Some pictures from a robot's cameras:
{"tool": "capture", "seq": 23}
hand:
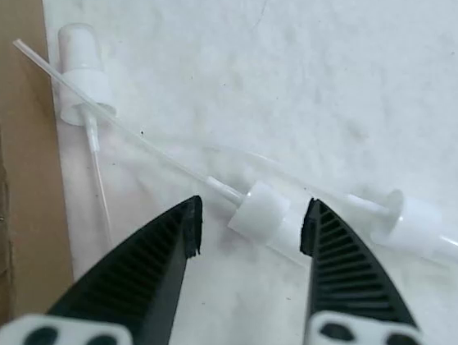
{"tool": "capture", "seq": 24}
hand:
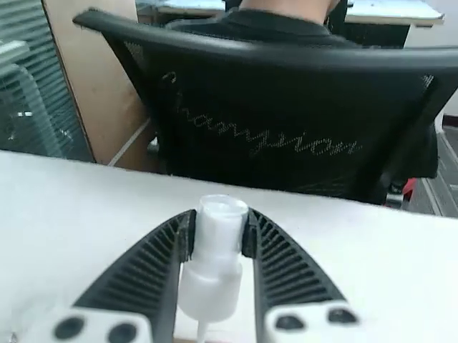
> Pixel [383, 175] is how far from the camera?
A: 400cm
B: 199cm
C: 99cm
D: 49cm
D
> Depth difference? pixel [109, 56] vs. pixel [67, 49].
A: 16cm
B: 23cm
A
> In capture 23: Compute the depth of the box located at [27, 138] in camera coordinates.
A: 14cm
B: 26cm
A
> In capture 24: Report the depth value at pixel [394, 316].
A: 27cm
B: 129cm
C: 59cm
A
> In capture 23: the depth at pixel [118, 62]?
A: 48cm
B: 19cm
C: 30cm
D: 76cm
B
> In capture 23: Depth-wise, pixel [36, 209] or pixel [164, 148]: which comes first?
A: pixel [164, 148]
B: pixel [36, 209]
B
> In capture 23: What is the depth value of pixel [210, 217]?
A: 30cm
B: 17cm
B
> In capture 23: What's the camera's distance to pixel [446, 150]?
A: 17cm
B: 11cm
A
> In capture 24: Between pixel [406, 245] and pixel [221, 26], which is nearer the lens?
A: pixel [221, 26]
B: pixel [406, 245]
B
